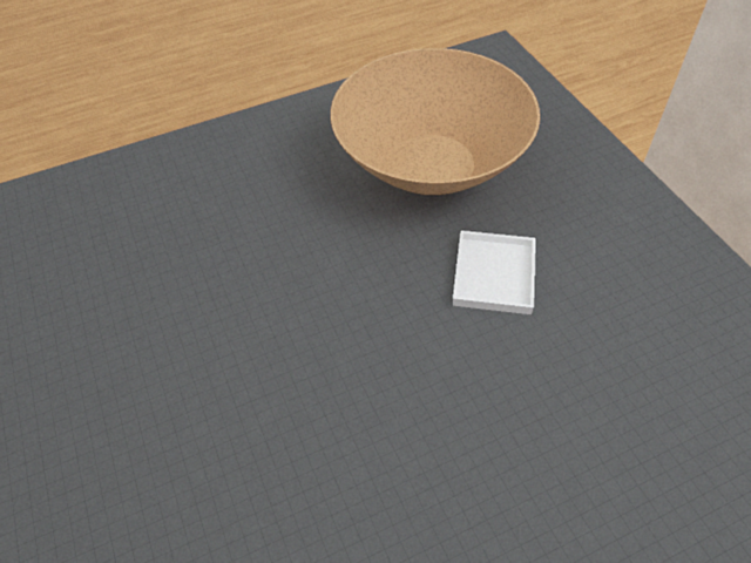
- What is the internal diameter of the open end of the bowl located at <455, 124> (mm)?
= 173
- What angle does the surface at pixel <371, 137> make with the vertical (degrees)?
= 42
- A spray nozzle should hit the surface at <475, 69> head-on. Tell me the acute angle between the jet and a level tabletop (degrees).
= 30
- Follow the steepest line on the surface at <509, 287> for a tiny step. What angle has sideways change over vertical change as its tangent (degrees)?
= 90
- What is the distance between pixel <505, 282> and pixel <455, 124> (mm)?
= 183
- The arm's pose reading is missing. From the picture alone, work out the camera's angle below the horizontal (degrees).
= 53
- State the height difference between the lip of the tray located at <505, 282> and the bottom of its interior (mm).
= 8
